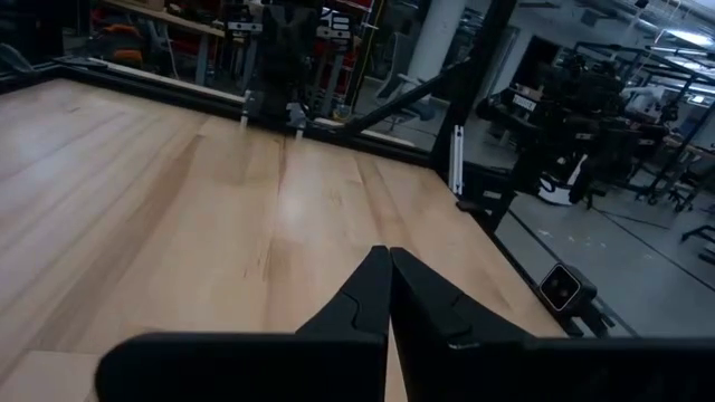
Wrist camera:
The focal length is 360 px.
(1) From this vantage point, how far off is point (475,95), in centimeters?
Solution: approx. 73.2cm
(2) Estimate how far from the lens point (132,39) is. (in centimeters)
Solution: approx. 245.9cm
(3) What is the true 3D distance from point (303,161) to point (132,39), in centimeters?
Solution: approx. 256.9cm
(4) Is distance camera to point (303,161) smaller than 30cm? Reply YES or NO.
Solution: NO
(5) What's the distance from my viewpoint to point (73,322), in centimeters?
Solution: approx. 24.5cm
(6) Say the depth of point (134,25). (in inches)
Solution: approx. 103.8in
